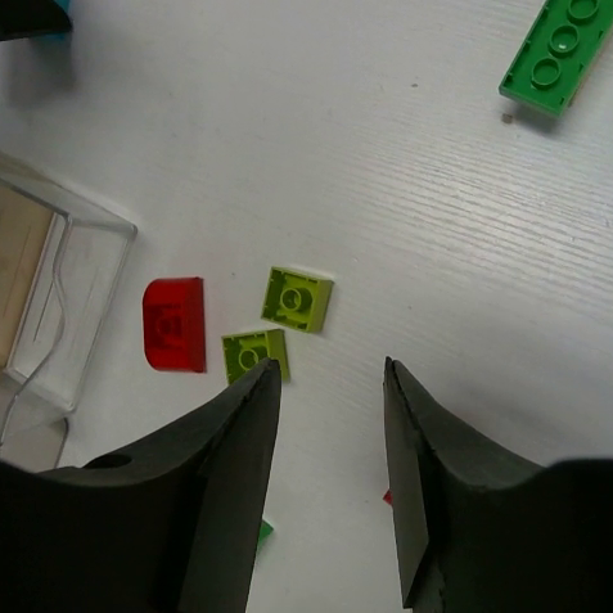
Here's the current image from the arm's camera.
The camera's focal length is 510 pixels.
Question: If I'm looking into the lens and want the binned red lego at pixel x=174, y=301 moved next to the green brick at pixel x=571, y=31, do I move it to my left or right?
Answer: left

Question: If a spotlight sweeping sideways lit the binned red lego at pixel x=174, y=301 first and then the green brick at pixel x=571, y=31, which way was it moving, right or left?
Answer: right

